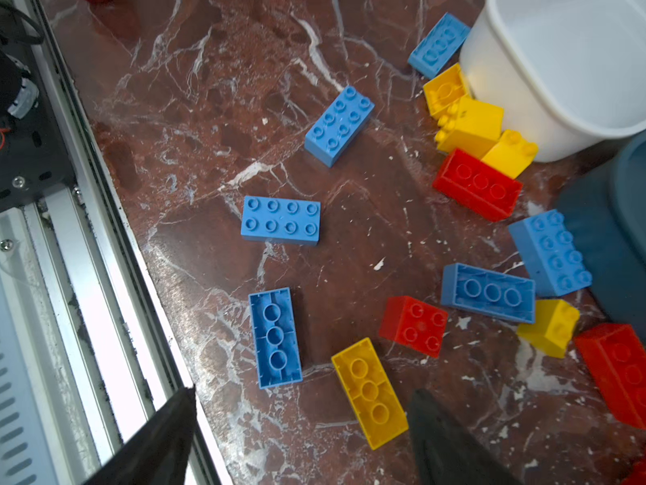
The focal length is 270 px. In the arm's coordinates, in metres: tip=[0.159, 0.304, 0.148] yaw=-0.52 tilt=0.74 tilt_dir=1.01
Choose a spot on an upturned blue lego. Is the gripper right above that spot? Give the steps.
Upturned blue lego: pixel (275, 337)
Spot straight below the gripper: (294, 359)
Error right in the picture ≈ -0.015 m
Error up in the picture ≈ 0.014 m
Picture right, in the arm's axes = (cos(yaw), sin(yaw)) = (cos(-0.52), sin(-0.52)) = (0.868, -0.497)
Picture up, in the arm's axes = (-sin(yaw), cos(yaw)) = (0.497, 0.868)
Move = error right * picture right + error up * picture up = -0.015 * (0.868, -0.497) + 0.014 * (0.497, 0.868) = (-0.006, 0.020) m
New position = tip + move = (0.159, 0.304) + (-0.006, 0.020) = (0.153, 0.324) m
Length of the move = sqrt((-0.006)^2 + 0.020^2) = 0.021 m
Lined up (within 0.02 m)? 0.021 >= 0.02, so no
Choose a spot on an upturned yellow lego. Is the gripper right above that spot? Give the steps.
Upturned yellow lego: pixel (368, 392)
Spot straight below the gripper: (294, 359)
Error right in the picture ≈ 0.055 m
Error up in the picture ≈ -0.022 m
Picture right, in the arm's axes = (cos(yaw), sin(yaw)) = (cos(-0.52), sin(-0.52)) = (0.868, -0.497)
Picture up, in the arm's axes = (-sin(yaw), cos(yaw)) = (0.497, 0.868)
Move = error right * picture right + error up * picture up = 0.055 * (0.868, -0.497) + (-0.022) * (0.497, 0.868) = (0.037, -0.046) m
New position = tip + move = (0.159, 0.304) + (0.037, -0.046) = (0.196, 0.258) m
Length of the move = sqrt(0.037^2 + (-0.046)^2) = 0.059 m
Lined up (within 0.02 m)? 0.059 >= 0.02, so no
